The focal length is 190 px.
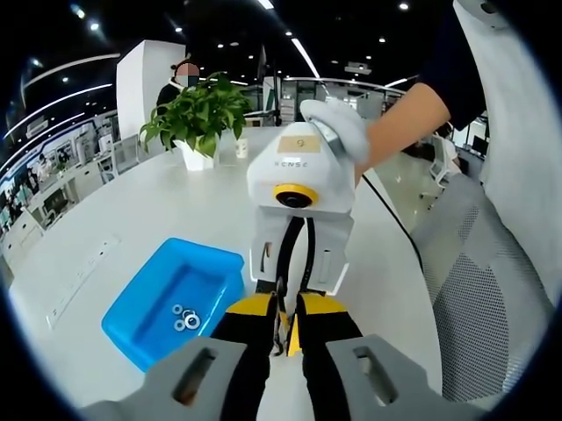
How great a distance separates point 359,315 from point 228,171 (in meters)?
0.550

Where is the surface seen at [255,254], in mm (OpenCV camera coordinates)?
(-25, 37, 156)

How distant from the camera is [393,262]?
0.813 feet

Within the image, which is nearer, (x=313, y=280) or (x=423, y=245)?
(x=313, y=280)

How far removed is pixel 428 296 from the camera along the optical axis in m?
0.183

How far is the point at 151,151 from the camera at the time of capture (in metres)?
2.163

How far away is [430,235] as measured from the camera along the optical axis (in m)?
0.259

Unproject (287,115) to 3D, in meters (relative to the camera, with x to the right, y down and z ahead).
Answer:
(0.100, -3.137, 5.473)

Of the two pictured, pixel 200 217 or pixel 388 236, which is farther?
pixel 200 217

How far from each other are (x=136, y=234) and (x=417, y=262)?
0.539 meters

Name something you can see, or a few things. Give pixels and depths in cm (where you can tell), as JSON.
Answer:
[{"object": "tweezers", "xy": [281, 317]}, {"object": "potted plant", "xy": [198, 118], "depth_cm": 45.3}]

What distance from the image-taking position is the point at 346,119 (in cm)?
9.9

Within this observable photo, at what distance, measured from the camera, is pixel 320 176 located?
98 millimetres

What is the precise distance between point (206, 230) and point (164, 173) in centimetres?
48.8

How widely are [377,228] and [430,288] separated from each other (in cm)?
15.6

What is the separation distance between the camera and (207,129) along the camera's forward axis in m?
0.484

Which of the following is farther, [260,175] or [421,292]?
[421,292]

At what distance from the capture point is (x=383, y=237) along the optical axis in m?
0.301
